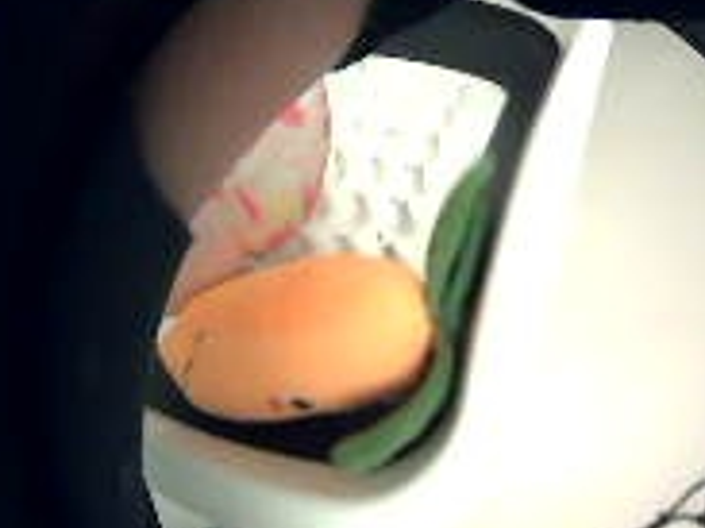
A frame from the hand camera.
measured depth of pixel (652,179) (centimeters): 21.6
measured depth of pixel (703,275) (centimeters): 17.5
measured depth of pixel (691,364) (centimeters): 15.5
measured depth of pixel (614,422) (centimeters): 16.4
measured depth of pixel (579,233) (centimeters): 21.5
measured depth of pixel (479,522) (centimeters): 16.7
